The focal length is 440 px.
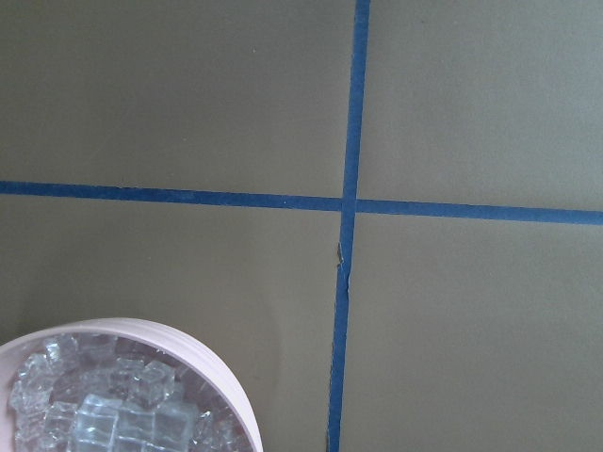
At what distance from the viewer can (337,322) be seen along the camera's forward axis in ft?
1.100

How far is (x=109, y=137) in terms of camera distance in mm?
324

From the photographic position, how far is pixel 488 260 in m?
0.327

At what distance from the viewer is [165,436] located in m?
0.284

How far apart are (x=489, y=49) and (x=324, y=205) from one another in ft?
0.528

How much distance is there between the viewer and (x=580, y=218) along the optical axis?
12.63 inches

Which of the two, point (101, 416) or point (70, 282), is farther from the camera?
point (70, 282)

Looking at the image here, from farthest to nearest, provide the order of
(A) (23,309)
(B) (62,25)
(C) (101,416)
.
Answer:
(A) (23,309) → (B) (62,25) → (C) (101,416)

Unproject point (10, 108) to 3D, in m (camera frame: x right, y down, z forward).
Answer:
(-0.218, -0.087, 0.324)

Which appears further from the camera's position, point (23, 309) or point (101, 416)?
point (23, 309)

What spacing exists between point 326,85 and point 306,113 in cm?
2.4

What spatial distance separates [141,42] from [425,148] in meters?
0.220

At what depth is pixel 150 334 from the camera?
249 mm

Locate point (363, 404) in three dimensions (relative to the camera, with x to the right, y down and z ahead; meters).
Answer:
(0.048, 0.141, 0.342)

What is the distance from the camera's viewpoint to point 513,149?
0.316 metres

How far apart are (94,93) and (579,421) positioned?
1.468ft

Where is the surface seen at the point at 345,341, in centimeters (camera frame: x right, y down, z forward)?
(3.3, 9.0, 33.7)

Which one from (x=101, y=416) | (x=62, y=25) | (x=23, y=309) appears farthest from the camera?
(x=23, y=309)

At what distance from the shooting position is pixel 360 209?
325 mm

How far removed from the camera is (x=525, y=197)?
1.050 ft

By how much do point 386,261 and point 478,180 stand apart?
0.089 m

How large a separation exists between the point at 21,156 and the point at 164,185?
0.111 meters
